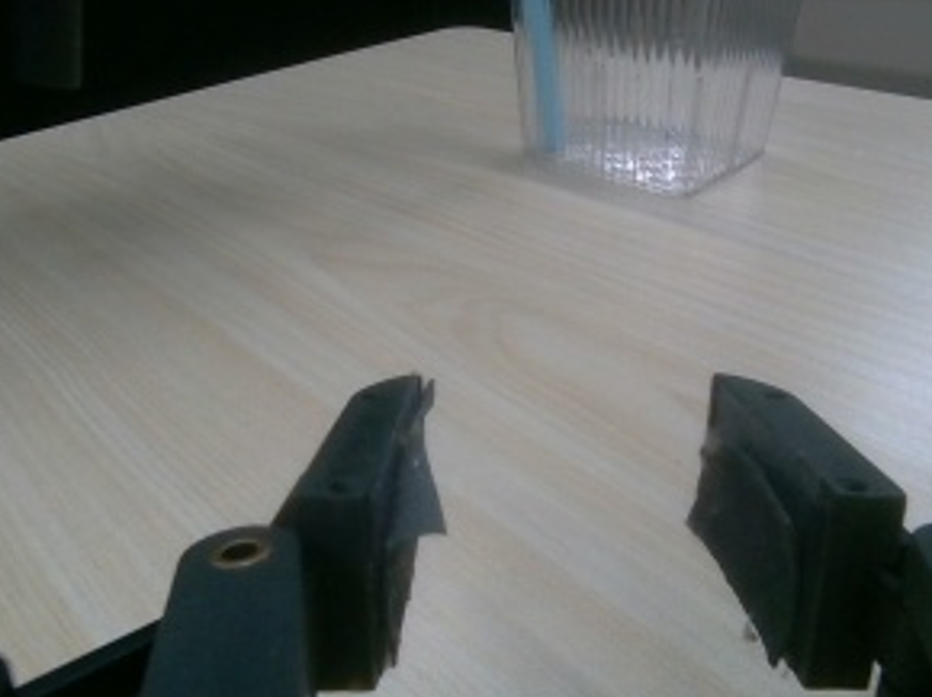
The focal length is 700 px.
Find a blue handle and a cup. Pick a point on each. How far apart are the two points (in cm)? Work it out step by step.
Blue handle: at (544, 69), depth ~ 32.2 cm
Cup: at (650, 85), depth ~ 29.1 cm
Offset across the image ~ 4.7 cm
Depth offset = 32.2 - 29.1 = 3.1 cm
Straight-line distance = sqrt(offset across the image**2 + depth offset**2) = sqrt(4.7**2 + 3.1**2) = 5.6 cm
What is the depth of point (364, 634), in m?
0.072
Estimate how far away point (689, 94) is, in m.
0.283
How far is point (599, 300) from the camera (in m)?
0.250
